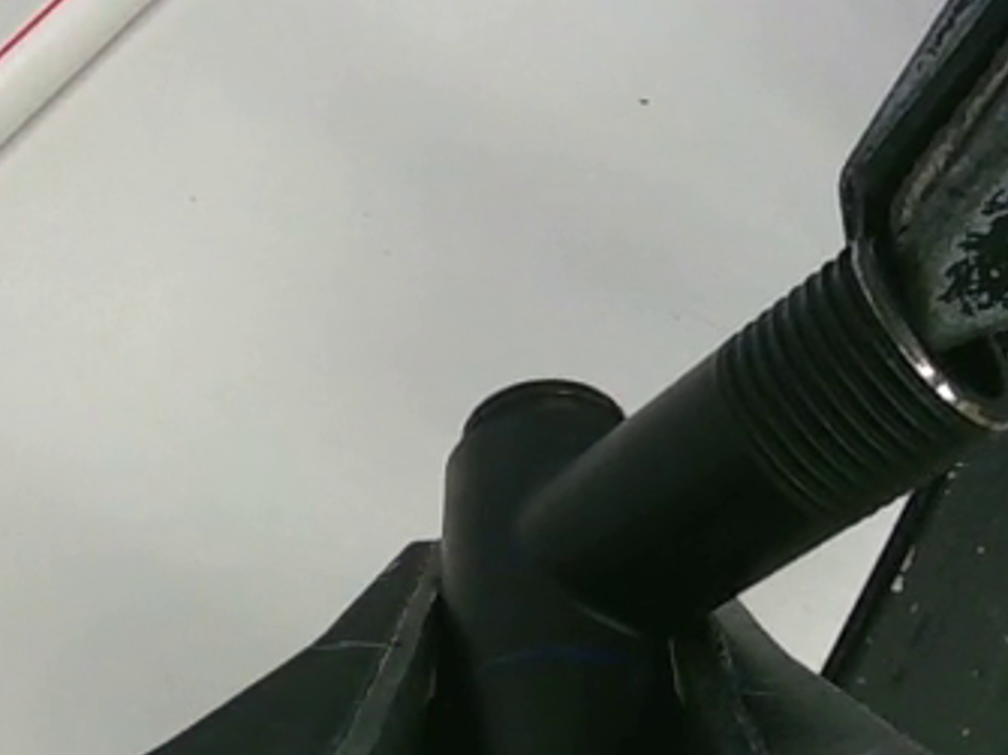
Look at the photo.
**Width of the short stubby black cylinder located at (822, 413) please. I need it in centimeters.**
1.9 centimeters.

**If I'm looking through this camera, how far away is the short stubby black cylinder located at (822, 413)?
(1) 9.6 centimeters
(2) 19.6 centimeters**
(1) 9.6 centimeters

